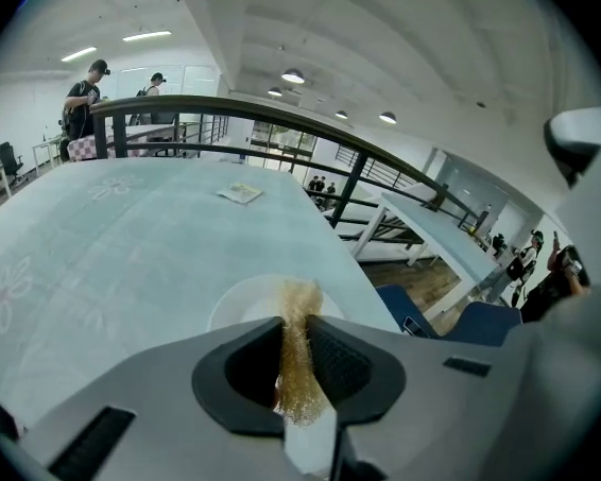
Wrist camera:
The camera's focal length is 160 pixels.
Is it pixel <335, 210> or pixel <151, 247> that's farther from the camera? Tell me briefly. Seen from the camera, of pixel <335, 210> and pixel <151, 247> the further one is pixel <335, 210>.
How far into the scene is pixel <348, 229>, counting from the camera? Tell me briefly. Pixel <348, 229> is at a depth of 60.0 in.
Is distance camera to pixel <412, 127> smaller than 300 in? yes
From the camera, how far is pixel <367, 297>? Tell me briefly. Pixel <367, 297> lies at roughly 9.1 in from the camera.
